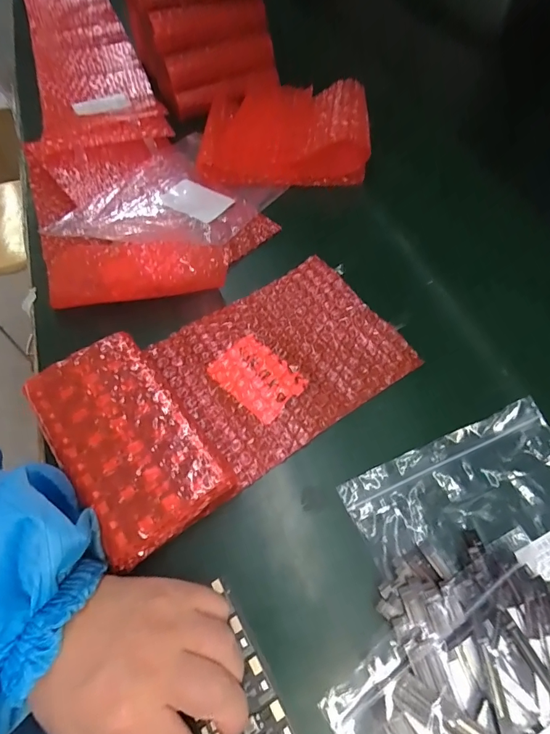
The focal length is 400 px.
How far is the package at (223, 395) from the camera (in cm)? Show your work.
Edge pixels: (71, 484), (350, 287)
True size: about 26.0 cm
Apparent size = sqrt((350 - 71)^2 + (484 - 287)^2) = 342 px
Depth = focal length * true size / apparent size = 400 * 26.0 / 342 = 30.4 cm
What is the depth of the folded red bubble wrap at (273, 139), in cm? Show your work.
Edge pixels: (199, 145), (370, 138)
True size: about 20.2 cm
Apparent size = sqrt((370 - 199)^2 + (145 - 138)^2) = 171 px
Depth = focal length * true size / apparent size = 400 * 20.2 / 171 = 47.3 cm
